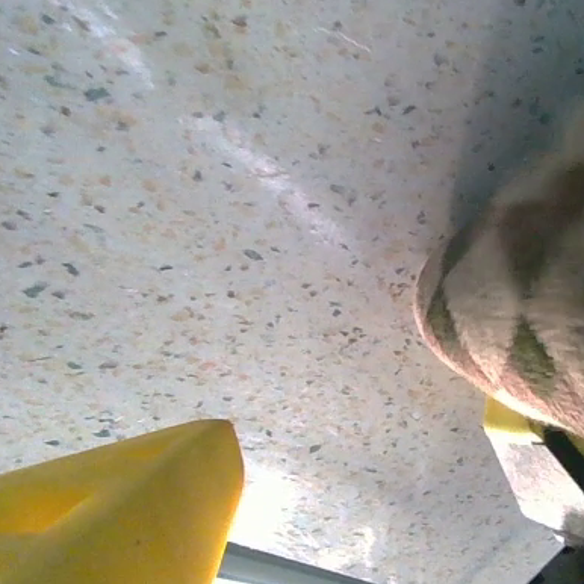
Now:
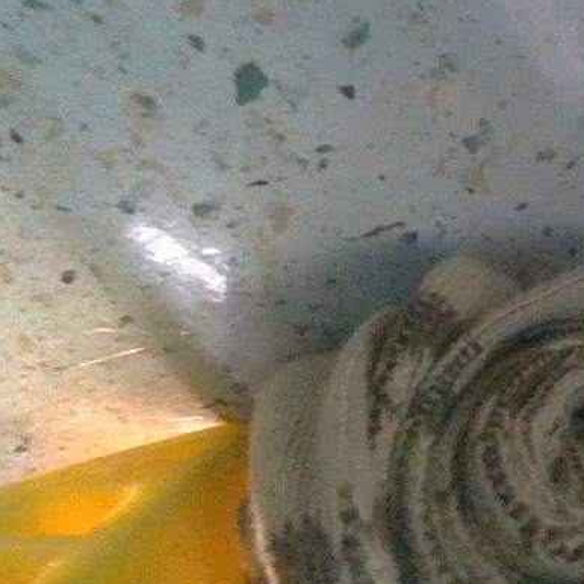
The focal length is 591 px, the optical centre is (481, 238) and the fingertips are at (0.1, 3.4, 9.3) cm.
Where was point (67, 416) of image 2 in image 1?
[285, 95]
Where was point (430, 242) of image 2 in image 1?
[532, 8]
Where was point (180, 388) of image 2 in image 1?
[355, 91]
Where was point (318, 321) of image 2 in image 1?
[450, 58]
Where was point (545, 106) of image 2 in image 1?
out of view
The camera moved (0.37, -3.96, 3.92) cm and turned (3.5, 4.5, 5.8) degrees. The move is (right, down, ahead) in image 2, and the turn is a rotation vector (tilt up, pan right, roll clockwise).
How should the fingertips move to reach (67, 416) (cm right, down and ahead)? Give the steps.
In image 1: (285, 95)
Lens distortion: small
With the camera's turn undone = (285, 95) rotated by (-3.5, -4.5, -5.8) degrees = (223, 152)
Shift in y = 152 - 416 = -264 px
Pixels from centre = 152 - 238 = -86 px
Depth = (focal length × move down - pixels from centre × move ahead) / shift = (591 × (-3.96) - (-86) × 3.92) / (-264) = (-2340.36 - (-337.12)) / (-264) = -2003.24 / (-264) = 7.6 cm
Right of the camera = (x - centre x) × depth / focal length = (67 - 481) × 7.6 / 591 = -5.3 cm
Down from the camera = (y - centre y) × depth / focal length = (416 - 238) × 7.6 / 591 = 2.3 cm
From the fingertips = (right, down, depth) - fingertips = (-5.3, 2.3, 7.6) - (0.1, 3.4, 9.3) = (-5.4, -1.1, -1.7) cm
If I closed now, would that point be between the fingertips? no
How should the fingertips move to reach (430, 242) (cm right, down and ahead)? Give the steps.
In image 1: (532, 8)
Lens distortion: small
With the camera's turn undone = (532, 8) rotated by (-3.5, -4.5, -5.8) degrees = (464, 48)
Shift in y = 48 - 242 = -194 px
Pixels from centre = 48 - 238 = -190 px
Depth = (focal length × move down - pixels from centre × move ahead) / shift = (591 × (-3.96) - (-190) × 3.92) / (-194) = (-2340.36 - (-744.8)) / (-194) = -1595.56 / (-194) = 8.2 cm
Right of the camera = (x - centre x) × depth / focal length = (430 - 481) × 8.2 / 591 = -0.7 cm
Down from the camera = (y - centre y) × depth / focal length = (242 - 238) × 8.2 / 591 = 0.1 cm
From the fingertips = (right, down, depth) - fingertips = (-0.7, 0.1, 8.2) - (0.1, 3.4, 9.3) = (-0.8, -3.3, -1.1) cm
If I closed now, would that point be between the fingertips? no
